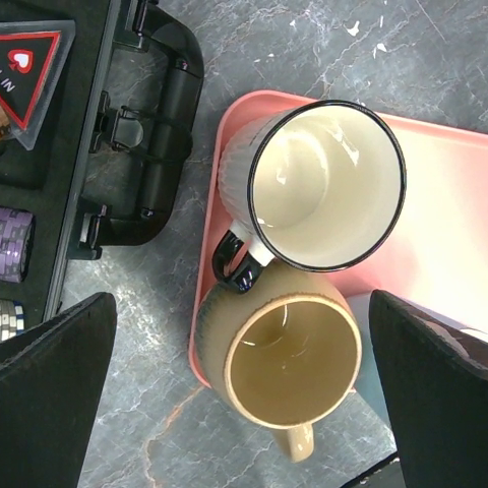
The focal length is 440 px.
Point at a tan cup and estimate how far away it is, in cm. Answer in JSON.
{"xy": [276, 338], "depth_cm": 32.8}
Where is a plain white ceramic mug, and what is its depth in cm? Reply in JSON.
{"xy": [312, 170], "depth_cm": 31.4}
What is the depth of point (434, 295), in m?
0.375
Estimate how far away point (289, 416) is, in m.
0.265
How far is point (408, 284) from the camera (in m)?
0.366
